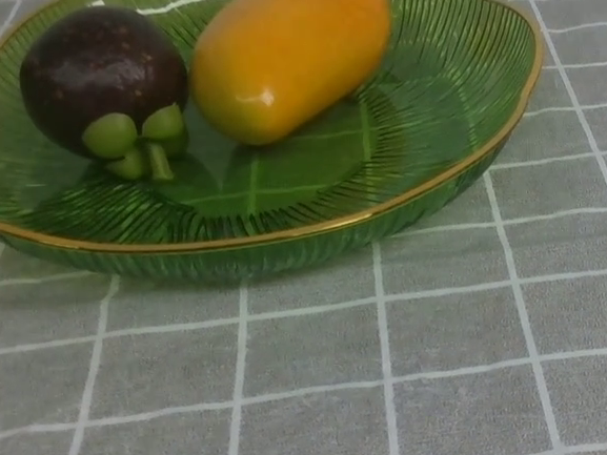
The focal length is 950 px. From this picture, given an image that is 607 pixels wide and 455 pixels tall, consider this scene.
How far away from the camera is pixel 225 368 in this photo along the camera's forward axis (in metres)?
0.324

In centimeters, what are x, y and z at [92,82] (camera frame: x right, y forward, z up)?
(-8.0, 39.1, 5.5)

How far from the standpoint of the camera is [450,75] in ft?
1.468

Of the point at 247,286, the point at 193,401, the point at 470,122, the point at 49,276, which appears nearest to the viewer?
the point at 193,401

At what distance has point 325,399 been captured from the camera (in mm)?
303

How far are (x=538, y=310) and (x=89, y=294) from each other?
162 mm

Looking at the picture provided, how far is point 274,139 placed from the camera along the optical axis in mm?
401

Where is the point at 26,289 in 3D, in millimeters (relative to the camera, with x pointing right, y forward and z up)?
(-101, 375, -24)

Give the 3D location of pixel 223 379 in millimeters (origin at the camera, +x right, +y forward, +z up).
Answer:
(-26, 319, -50)

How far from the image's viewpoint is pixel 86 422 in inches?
12.36

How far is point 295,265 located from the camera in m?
0.334

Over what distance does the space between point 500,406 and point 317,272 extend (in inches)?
3.72

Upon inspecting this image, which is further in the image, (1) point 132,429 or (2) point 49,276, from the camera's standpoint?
(2) point 49,276

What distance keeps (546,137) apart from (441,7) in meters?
0.096

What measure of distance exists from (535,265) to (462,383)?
0.062 metres

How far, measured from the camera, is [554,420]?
27.8 cm

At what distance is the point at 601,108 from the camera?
0.417m

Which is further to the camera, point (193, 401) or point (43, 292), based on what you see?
point (43, 292)

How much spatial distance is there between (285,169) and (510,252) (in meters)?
0.114

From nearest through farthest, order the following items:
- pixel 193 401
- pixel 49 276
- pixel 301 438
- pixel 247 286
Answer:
pixel 301 438
pixel 193 401
pixel 247 286
pixel 49 276

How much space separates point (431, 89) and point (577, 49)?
8.0cm

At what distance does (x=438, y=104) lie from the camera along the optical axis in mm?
436

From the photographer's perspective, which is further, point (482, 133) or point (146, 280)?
point (482, 133)
